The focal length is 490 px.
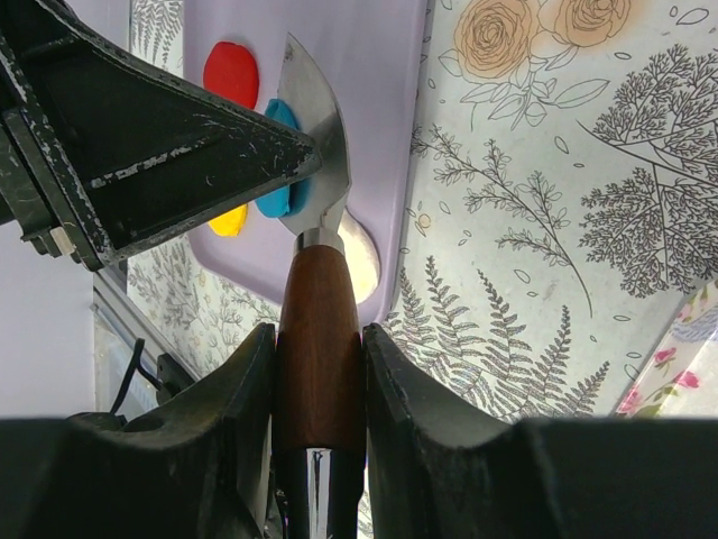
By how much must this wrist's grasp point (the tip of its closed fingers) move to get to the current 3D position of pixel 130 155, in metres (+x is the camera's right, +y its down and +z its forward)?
(-0.061, -0.057, 0.003)

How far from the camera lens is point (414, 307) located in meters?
0.274

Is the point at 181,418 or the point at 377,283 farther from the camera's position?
the point at 377,283

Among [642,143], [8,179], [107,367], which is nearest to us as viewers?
[8,179]

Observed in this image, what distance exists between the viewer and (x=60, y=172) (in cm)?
13.4

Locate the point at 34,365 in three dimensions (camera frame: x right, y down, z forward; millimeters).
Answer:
(-443, 131, 624)

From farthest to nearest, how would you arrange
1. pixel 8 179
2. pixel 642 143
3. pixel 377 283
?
pixel 377 283
pixel 642 143
pixel 8 179

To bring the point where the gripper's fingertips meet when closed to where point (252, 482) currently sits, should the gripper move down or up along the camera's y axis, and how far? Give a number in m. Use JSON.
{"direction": "down", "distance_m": 0.017}

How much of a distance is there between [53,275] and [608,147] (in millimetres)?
634

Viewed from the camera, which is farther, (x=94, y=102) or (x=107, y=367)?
(x=107, y=367)

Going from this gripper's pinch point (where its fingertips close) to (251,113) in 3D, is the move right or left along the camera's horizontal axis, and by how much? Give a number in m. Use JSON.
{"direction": "left", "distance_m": 0.024}

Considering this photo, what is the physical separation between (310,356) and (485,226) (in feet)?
0.465

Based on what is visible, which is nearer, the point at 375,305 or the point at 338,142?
the point at 338,142

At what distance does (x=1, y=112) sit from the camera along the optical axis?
14.0 centimetres

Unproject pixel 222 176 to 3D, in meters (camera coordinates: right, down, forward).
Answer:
(-0.047, -0.032, 0.165)

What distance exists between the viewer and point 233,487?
0.067 meters

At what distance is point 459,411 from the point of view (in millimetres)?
81

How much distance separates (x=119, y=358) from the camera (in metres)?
0.614

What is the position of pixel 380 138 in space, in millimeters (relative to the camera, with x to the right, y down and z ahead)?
(12, -72, 272)

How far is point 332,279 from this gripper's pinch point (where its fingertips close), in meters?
0.018

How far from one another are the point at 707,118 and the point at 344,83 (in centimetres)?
17.2

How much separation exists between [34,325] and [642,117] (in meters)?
0.686

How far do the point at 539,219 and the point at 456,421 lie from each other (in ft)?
0.539

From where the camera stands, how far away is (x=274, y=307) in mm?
364

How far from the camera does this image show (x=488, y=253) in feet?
0.785

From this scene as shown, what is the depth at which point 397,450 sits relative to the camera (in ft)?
0.222

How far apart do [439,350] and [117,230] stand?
179mm
